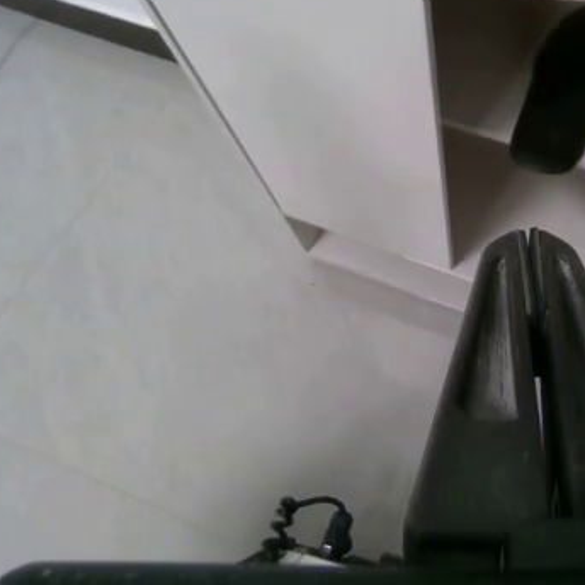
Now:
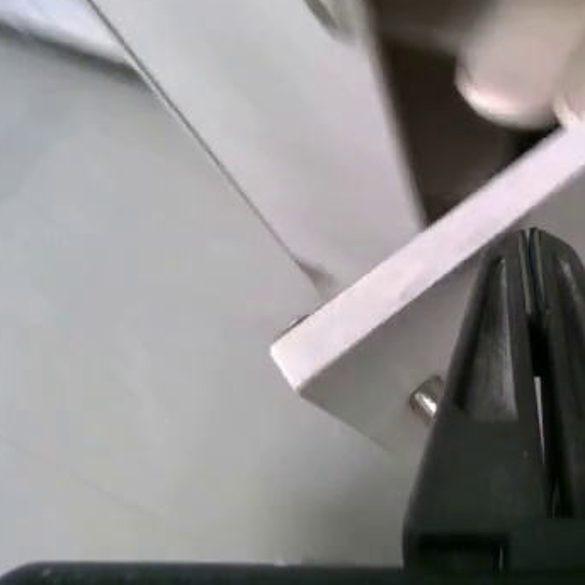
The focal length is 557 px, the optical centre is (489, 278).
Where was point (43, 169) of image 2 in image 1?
[11, 134]
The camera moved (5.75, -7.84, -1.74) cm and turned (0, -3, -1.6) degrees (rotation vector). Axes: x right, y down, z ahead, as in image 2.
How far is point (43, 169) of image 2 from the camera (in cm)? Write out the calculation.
In image 1: (11, 134)
Lens distortion: small
Without the rotation = (11, 134) rotated by (0, 3, 1.6) degrees = (63, 128)
Shift in y = 128 − 169 = -41 px
Pixels from centre = 128 − 278 = -150 px
Depth = (focal length × move down − pixels from centre × move ahead) ÷ shift = (557 × (-7.84) − (-150) × (-1.74)) ÷ (-41) = (-4366.88 − 261) ÷ (-41) = -4627.88 ÷ (-41) = 112.9 cm
